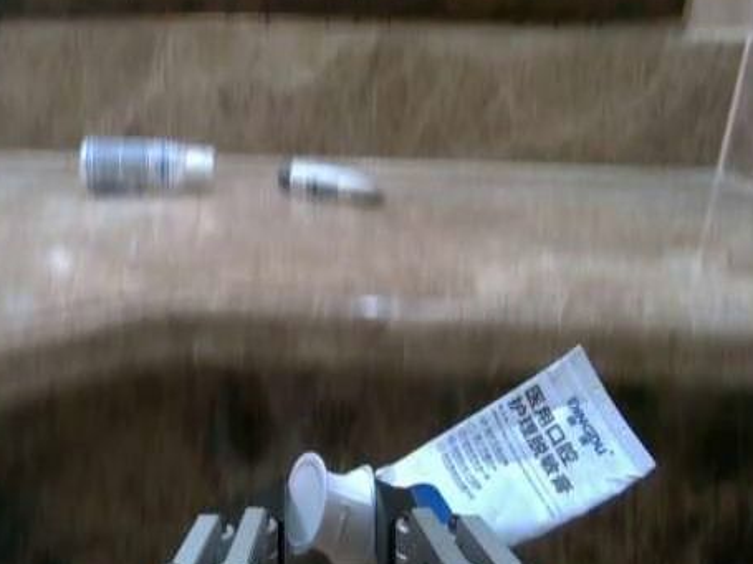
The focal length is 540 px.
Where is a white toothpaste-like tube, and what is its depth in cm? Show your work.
Position in the image: (306, 179)
Edge pixels: (279, 176), (375, 185)
Size in pixels = √((375 − 279)² + (185 − 176)²) = 96 px
Real size ≈ 10.1 cm
Distance from the camera = focal length × real size / size in pixels = 540 × 10.1 / 96 = 56.8 cm
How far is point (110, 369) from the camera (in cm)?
32.5
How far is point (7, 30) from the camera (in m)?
0.67
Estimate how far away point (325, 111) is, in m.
0.68
